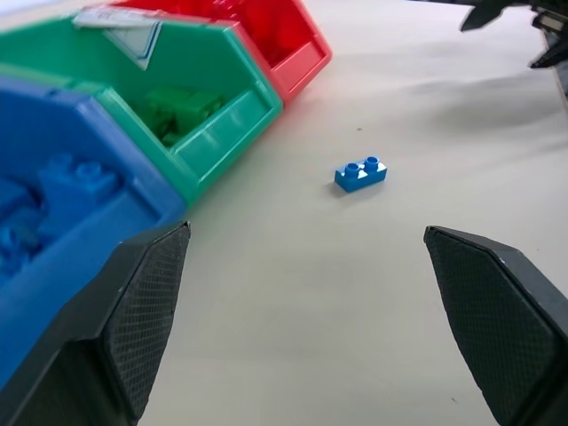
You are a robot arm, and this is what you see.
In camera coordinates, point (98,167) has a depth of 15.7 cm.
Of point (531,323) and point (270,153), the more remote from the camera is point (270,153).
The depth gap between point (136,351) and the farther point (292,21) is 27.2 cm.
